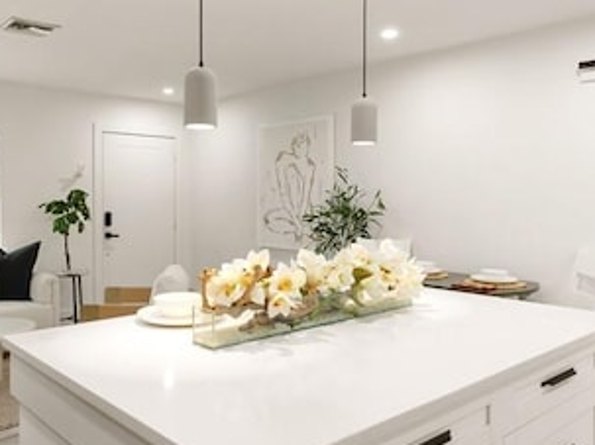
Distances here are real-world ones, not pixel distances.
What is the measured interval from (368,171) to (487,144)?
1064 mm

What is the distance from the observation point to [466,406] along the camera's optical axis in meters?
1.36

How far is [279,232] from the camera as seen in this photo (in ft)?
18.3

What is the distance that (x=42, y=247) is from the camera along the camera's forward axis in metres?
5.49

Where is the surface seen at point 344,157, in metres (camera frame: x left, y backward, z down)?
(-0.41, -5.05, -0.60)

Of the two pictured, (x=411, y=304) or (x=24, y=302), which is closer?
(x=411, y=304)

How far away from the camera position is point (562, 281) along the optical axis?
3.79 m

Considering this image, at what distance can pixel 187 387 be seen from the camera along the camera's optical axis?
1.25 meters

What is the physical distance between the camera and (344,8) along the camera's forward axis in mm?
3349

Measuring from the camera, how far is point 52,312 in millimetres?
4777

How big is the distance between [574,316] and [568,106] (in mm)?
2126

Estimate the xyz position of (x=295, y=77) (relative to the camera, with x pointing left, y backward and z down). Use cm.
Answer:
(3, -528, -140)

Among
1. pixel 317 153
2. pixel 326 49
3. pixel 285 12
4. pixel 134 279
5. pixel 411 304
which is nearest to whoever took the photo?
pixel 411 304

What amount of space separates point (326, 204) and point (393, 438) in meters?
3.92

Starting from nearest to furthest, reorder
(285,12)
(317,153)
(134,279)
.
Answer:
(285,12) → (317,153) → (134,279)

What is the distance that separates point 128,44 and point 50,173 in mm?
2170

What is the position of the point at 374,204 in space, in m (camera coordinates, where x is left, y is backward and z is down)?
(-0.63, -4.78, -0.16)

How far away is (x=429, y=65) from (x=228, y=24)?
1.72 m

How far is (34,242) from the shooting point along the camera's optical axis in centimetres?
530

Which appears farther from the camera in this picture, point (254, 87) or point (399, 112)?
point (254, 87)

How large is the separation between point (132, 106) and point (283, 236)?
230 centimetres

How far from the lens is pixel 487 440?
4.71 ft

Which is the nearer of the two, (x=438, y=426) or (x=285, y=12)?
(x=438, y=426)
